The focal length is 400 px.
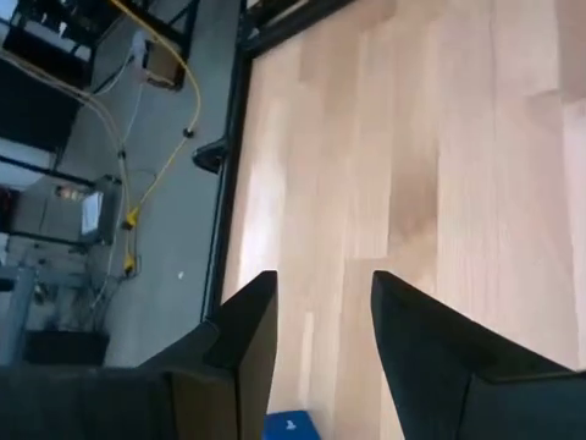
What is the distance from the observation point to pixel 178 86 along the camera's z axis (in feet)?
9.344

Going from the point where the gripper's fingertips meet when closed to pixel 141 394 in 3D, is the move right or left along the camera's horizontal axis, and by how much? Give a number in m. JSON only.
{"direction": "left", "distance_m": 0.022}

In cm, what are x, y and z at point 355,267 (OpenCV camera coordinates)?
(6.1, 4.6, 38.5)

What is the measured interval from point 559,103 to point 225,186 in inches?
15.31

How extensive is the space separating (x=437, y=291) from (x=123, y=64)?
167.27 inches

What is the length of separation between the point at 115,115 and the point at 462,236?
3913 millimetres

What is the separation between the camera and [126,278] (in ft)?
8.791

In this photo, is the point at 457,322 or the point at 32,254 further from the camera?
the point at 32,254

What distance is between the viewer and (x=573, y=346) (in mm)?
253

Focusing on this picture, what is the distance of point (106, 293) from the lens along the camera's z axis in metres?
2.837

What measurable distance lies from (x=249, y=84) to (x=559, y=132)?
0.418 m

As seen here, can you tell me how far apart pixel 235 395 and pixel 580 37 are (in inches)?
14.15

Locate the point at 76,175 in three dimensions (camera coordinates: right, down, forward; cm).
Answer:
(-218.3, -44.9, 392.6)

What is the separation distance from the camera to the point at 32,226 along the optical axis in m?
3.734

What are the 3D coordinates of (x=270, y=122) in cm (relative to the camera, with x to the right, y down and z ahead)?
(-3.1, -13.0, 53.2)

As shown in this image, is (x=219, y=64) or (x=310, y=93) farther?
(x=219, y=64)

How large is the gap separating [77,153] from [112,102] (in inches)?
29.13

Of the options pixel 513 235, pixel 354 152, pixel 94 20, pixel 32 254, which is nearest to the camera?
pixel 513 235

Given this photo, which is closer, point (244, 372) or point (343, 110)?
point (244, 372)

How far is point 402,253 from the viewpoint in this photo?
1.160 feet

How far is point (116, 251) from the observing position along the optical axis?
290.6cm

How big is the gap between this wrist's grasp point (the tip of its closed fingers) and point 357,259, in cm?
28.2

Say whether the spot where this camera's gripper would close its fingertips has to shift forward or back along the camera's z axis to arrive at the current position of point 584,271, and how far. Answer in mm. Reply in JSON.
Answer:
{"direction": "forward", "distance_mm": 149}

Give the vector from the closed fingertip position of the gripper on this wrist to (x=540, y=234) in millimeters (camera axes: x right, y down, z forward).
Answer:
(167, -10, 172)

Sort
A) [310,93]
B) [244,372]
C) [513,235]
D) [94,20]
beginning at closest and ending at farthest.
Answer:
[244,372]
[513,235]
[310,93]
[94,20]

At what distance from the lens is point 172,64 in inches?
113.21

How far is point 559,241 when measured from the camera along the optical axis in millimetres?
272
